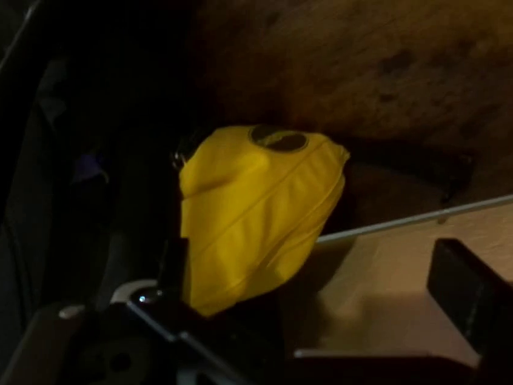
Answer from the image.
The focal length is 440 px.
Input: Say the depth of the bright yellow banana plush toy @ (262, 179). Measure in m. Tell me briefly.
Output: It's roughly 0.256 m from the lens.
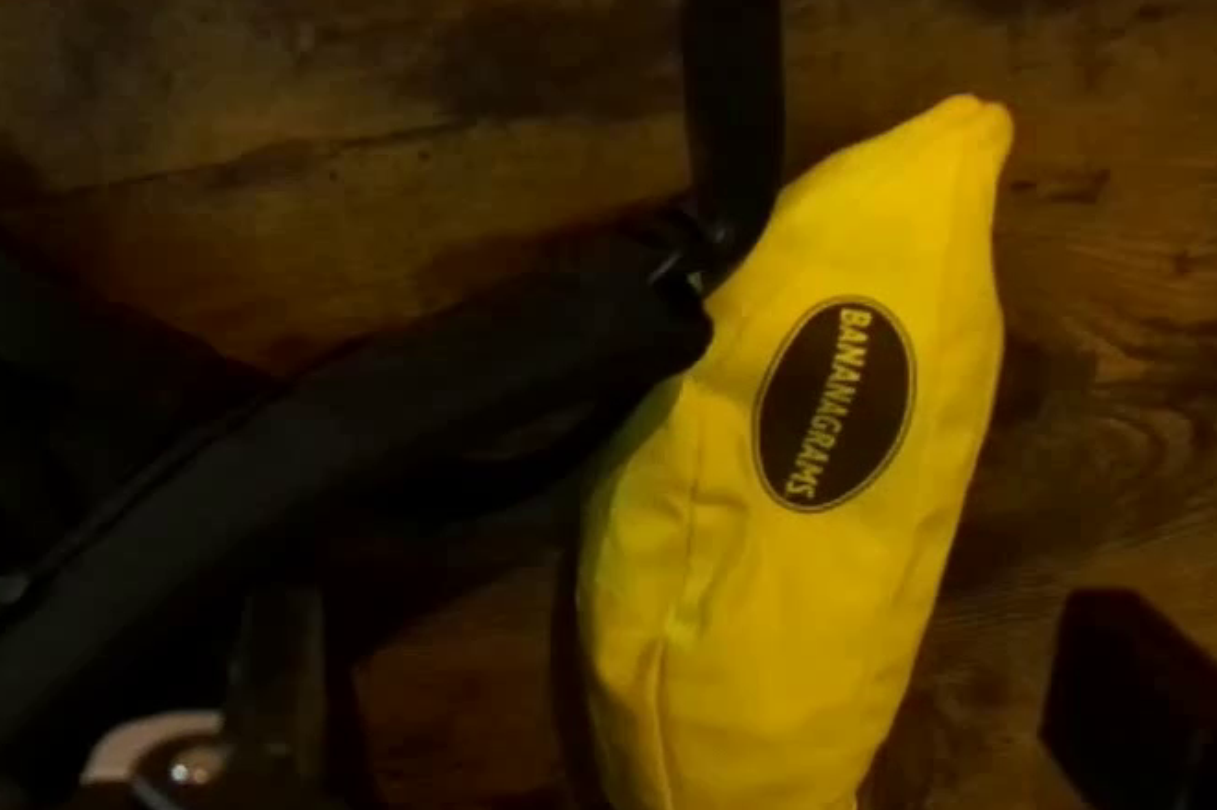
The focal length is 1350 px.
Input: Say the depth of the yellow cloth pouch @ (779, 488). Measure in m. Tell me briefly.
Output: It's roughly 0.300 m from the lens.
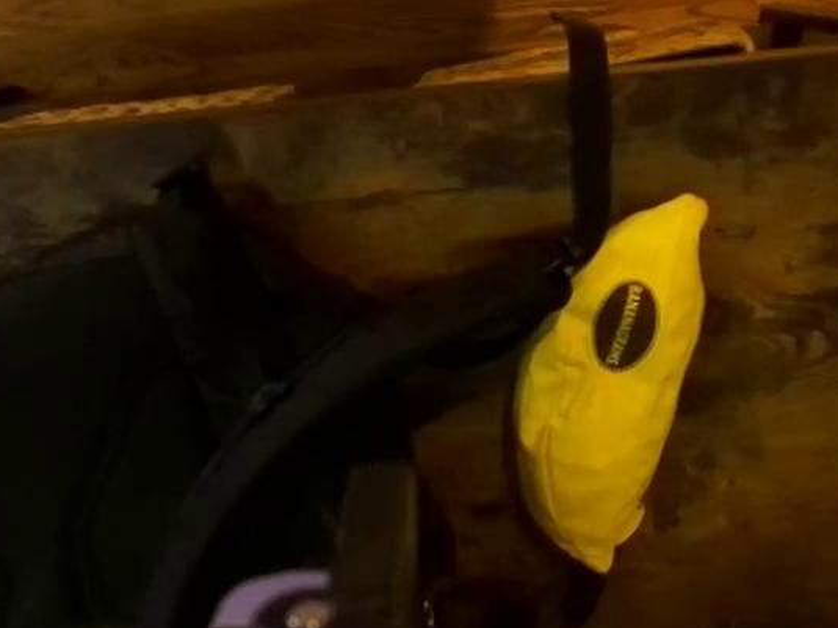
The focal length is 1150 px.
Input: Say the depth of the yellow cloth pouch @ (610, 354). Measure in m. Tell me briefly.
Output: It's roughly 0.586 m from the lens.
